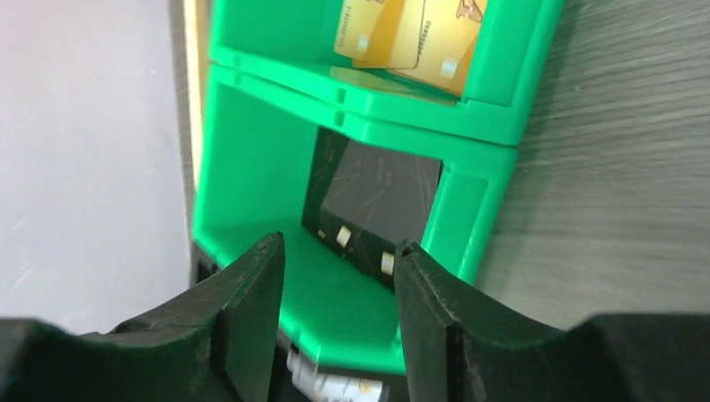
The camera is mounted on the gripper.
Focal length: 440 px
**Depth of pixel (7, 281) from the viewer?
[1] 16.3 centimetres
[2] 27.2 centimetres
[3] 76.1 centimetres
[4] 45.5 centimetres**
[4] 45.5 centimetres

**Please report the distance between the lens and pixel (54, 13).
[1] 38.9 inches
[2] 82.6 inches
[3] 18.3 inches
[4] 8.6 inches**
[3] 18.3 inches

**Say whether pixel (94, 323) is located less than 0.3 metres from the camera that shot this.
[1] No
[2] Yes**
[1] No

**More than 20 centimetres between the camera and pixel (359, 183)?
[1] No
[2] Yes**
[2] Yes

